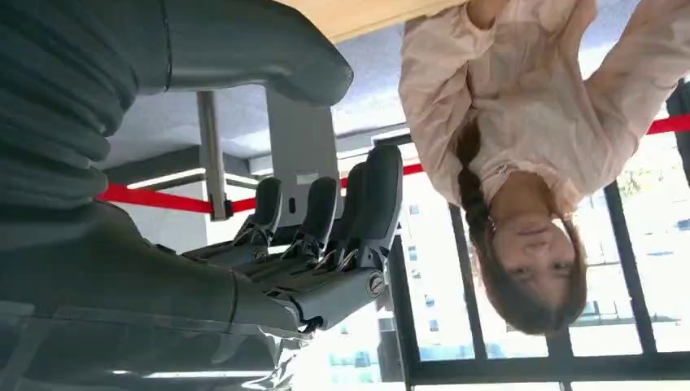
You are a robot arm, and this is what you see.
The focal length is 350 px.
Input: is the spot at pixel (664,206) further away than 5.1 m from cam
Write 1 for yes and 0 for no.
Output: 0
Input: How far into the scene is the spot at pixel (666,239), counting from the camera?
Output: It's roughly 2.4 m from the lens.
Input: Does the spot at pixel (331,373) lie farther from the camera than the spot at pixel (164,102)? Write 1 for yes and 0 for no.
Output: 1
Input: dist the spot at pixel (153,178) to the spot at pixel (666,239)?
Output: They're about 3.8 m apart.
Input: Distance of the spot at pixel (533,120) from the lens?
Output: Maybe 0.7 m.
Input: I'd like to know the distance between the spot at pixel (331,373) and the spot at pixel (380,350).
Output: About 0.5 m.
Input: Now find how far the spot at pixel (664,206) is from the spot at pixel (164,102).
Output: About 3.4 m.
Input: Estimate how far from the lens the spot at pixel (380,350) is.
Output: I'd say 3.0 m.
